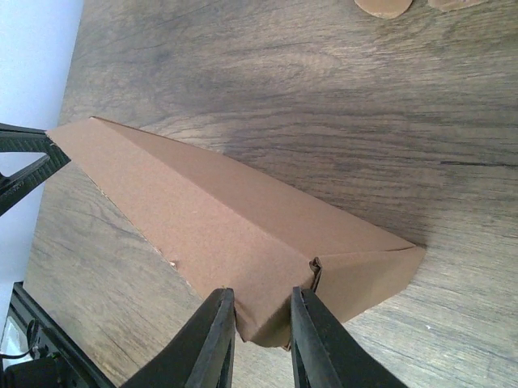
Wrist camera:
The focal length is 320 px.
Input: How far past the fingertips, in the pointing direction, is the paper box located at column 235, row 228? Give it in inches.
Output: around 1.0 in
